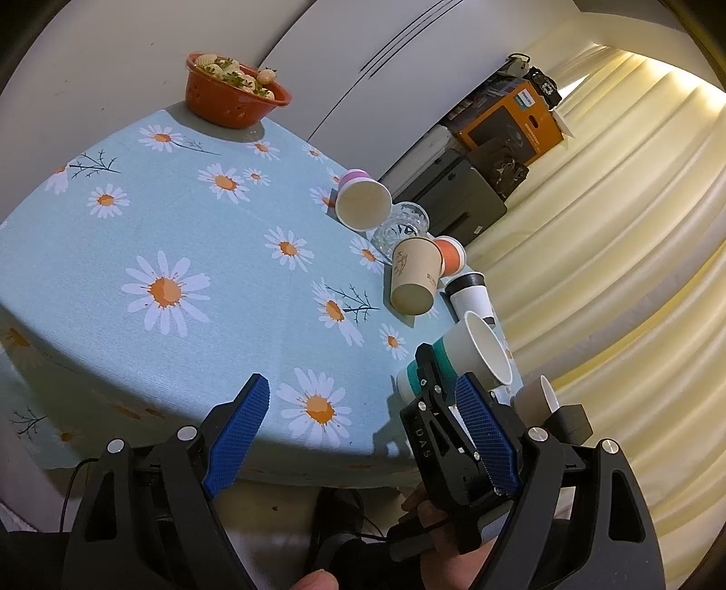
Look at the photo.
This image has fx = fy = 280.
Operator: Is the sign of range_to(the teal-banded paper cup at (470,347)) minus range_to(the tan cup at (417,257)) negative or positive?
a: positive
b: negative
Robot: b: negative
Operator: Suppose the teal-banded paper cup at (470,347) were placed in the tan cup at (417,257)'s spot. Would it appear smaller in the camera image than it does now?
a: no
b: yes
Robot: b: yes
